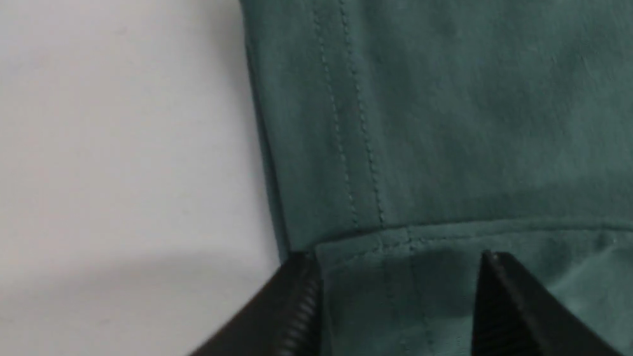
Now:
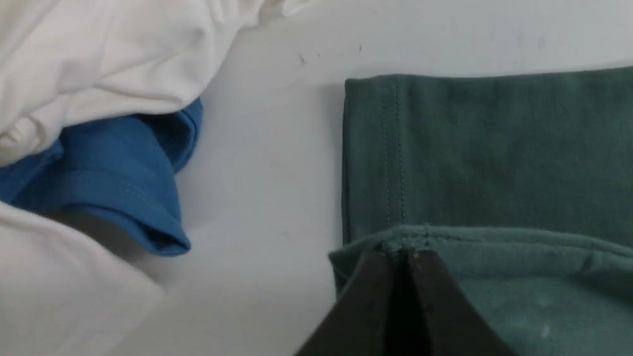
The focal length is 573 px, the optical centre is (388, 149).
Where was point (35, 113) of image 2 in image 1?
out of view
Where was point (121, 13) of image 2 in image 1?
out of view
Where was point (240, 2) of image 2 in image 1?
out of view
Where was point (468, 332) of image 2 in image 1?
on the gripper
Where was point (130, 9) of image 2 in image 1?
out of view
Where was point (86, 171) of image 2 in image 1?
out of view
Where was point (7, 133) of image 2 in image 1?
out of view
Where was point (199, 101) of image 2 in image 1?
out of view
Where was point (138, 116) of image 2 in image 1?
out of view
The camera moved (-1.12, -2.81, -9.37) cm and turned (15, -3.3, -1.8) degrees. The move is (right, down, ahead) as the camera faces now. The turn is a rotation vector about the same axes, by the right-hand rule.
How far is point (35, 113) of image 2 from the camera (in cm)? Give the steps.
Match in image 1: out of view, so can't triangulate
Estimated depth ≈ 19.3 cm
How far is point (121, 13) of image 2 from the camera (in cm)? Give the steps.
Match in image 1: out of view, so can't triangulate
Estimated depth ≈ 20.4 cm
